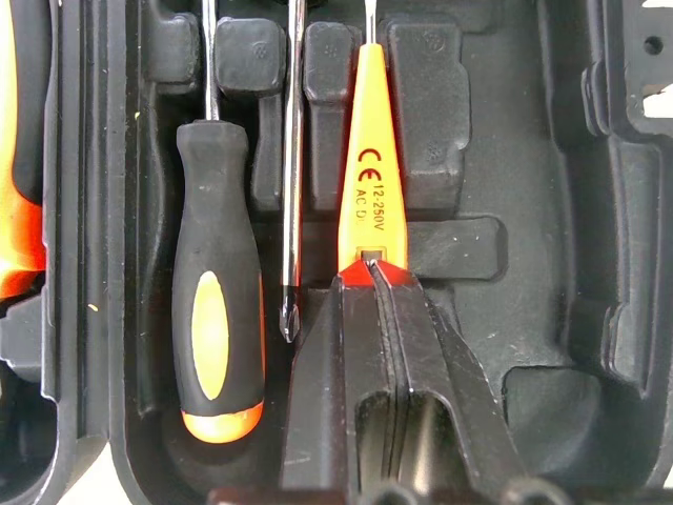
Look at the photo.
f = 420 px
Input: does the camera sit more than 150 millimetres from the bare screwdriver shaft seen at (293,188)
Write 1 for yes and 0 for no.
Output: 0
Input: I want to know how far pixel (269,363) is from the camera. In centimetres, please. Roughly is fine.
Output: approx. 11 centimetres
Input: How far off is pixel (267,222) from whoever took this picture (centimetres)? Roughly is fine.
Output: approx. 11 centimetres
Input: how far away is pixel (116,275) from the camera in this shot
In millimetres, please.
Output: approx. 98 millimetres
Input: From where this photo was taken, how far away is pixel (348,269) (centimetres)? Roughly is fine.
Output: approx. 11 centimetres
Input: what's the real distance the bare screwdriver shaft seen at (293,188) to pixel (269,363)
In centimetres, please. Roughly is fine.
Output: approx. 5 centimetres
